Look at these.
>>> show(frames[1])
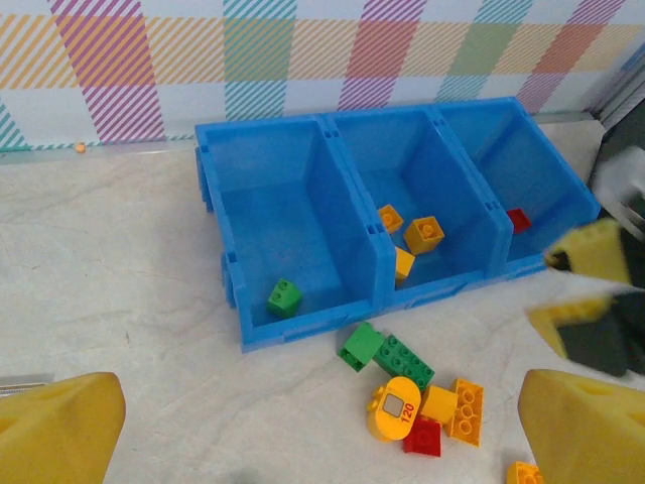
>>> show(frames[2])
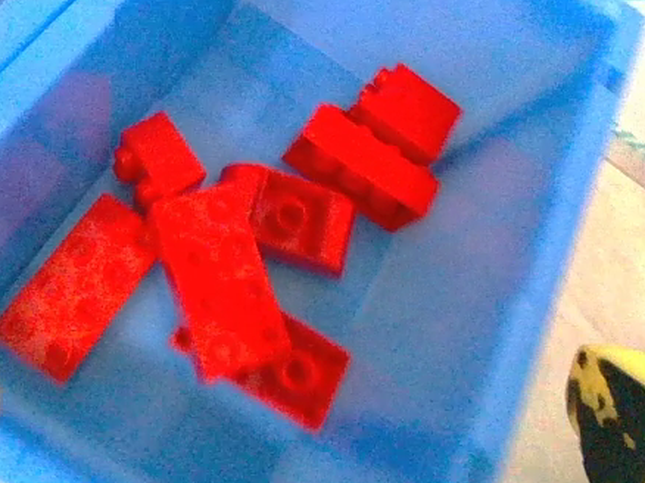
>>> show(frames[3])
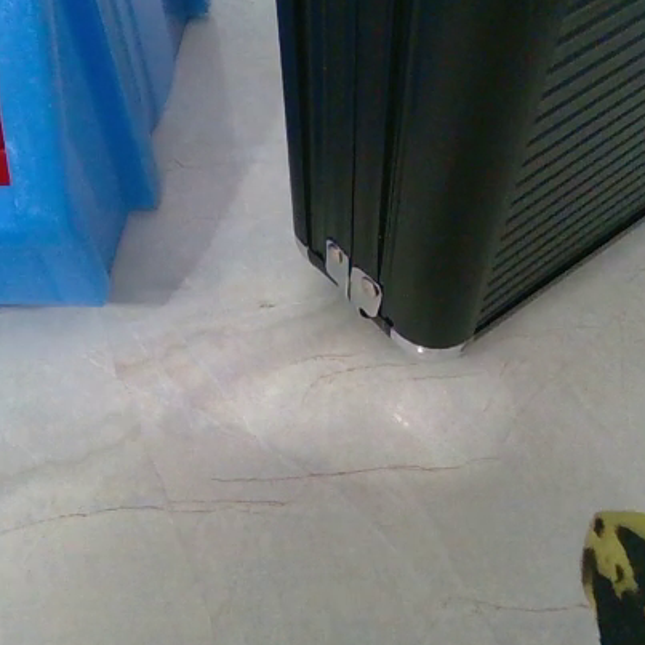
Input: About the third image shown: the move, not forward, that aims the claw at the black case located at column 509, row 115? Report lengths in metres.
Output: Right by 0.041 meters, up by 0.055 meters
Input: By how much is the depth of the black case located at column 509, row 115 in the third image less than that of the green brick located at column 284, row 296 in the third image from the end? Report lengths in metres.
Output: 0.330 meters
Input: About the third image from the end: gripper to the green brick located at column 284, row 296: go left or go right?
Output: Left
